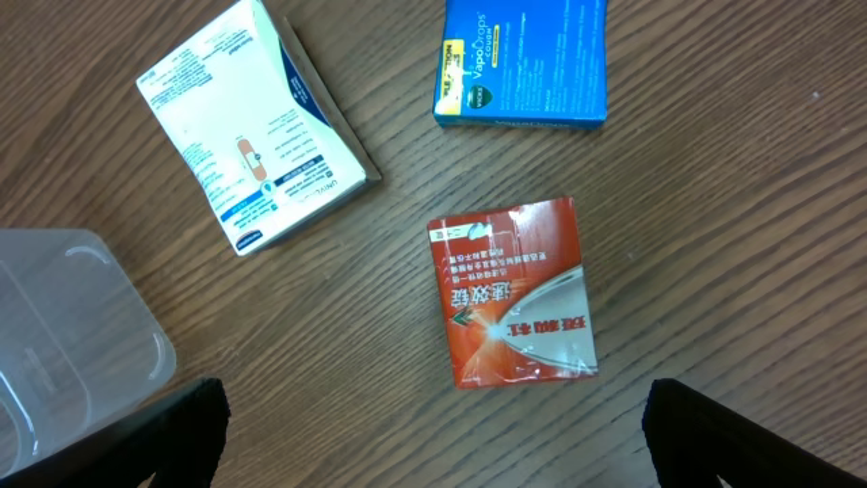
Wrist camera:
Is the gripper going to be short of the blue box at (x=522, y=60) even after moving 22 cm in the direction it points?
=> nope
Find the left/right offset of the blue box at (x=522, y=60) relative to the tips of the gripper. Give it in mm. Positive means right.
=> 42
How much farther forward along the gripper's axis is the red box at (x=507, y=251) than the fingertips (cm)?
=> 12.1
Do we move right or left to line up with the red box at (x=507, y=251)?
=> right
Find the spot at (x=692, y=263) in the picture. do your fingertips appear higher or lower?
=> lower
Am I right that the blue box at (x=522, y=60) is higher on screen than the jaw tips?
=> yep
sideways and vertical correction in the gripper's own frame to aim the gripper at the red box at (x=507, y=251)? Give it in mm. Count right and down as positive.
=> (37, 22)
